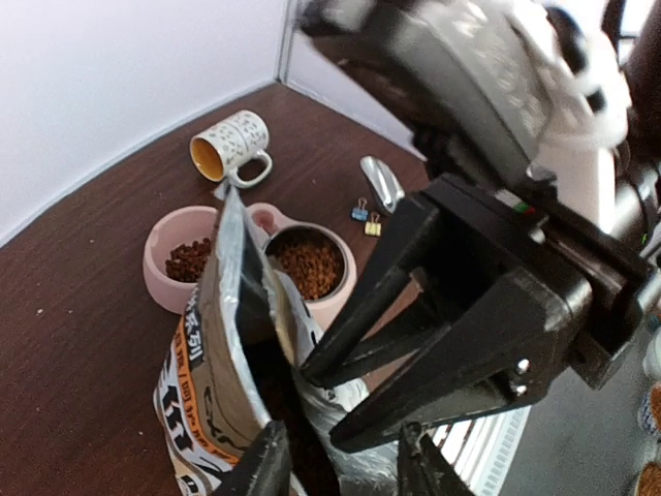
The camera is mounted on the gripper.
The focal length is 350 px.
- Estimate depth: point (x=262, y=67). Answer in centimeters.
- 79.4 cm
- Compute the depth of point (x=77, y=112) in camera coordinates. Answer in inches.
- 17.4 in
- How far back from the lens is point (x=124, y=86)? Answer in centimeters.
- 49.6 cm
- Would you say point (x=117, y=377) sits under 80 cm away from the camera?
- Yes
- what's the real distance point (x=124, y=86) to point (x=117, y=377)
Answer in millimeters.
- 496 mm
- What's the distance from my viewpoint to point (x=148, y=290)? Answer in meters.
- 0.434 m
